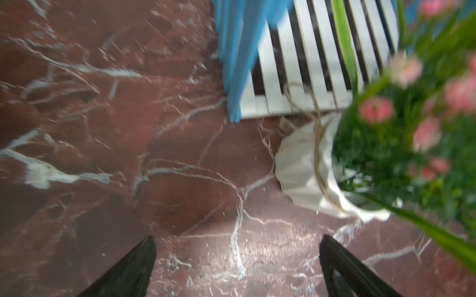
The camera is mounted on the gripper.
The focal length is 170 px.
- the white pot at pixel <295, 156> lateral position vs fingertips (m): right: 0.05
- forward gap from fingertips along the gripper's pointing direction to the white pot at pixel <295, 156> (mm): 72
